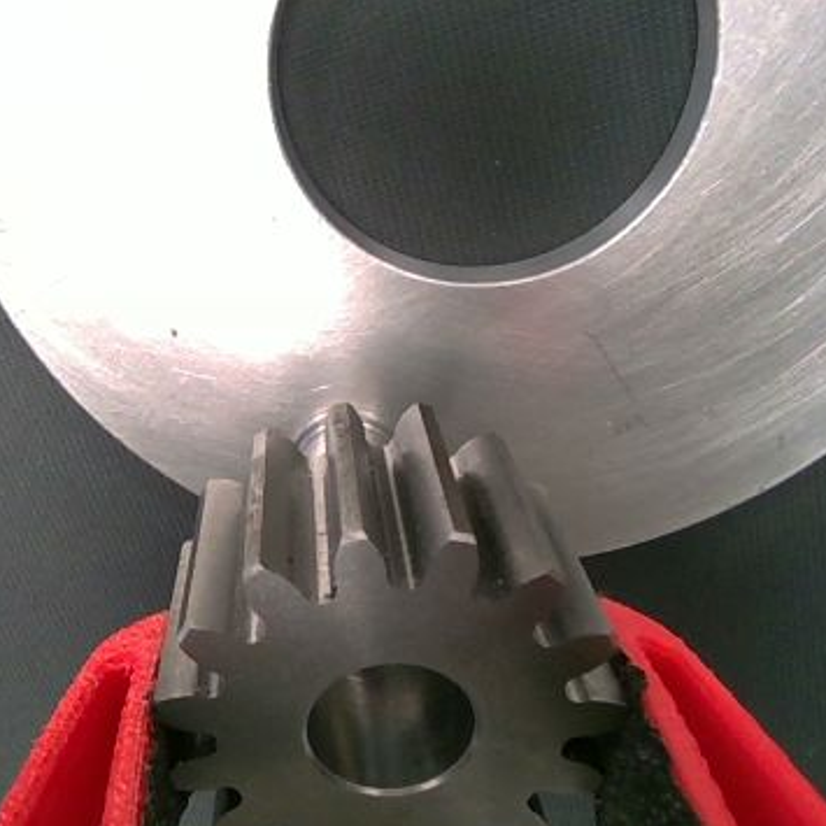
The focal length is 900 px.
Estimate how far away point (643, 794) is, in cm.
7.5
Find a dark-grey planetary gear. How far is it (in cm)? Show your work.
Pixel: (387, 652)
Edge pixels: (173, 607), (615, 685)
Size in pixels = √((615 − 173)² + (685 − 607)²) = 449 px
Actual size ≈ 4.0 cm
Depth = focal length × actual size ÷ size in pixels = 900 × 4.0 ÷ 449 = 8.0 cm
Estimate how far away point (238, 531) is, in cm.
8.9
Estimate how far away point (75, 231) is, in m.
0.11
